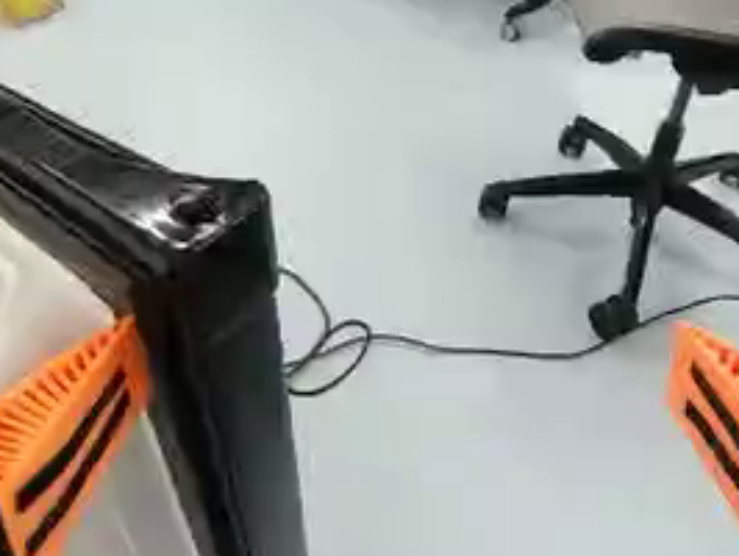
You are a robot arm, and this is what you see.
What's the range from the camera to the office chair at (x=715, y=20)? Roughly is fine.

Depth: 34 inches.

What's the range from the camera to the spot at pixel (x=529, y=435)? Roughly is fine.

Depth: 41 inches.

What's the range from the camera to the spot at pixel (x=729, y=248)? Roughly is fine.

Depth: 53 inches.

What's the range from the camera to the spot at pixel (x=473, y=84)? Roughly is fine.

Depth: 73 inches.

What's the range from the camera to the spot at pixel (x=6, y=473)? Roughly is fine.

Depth: 5 inches.

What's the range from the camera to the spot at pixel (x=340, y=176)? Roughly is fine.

Depth: 61 inches.

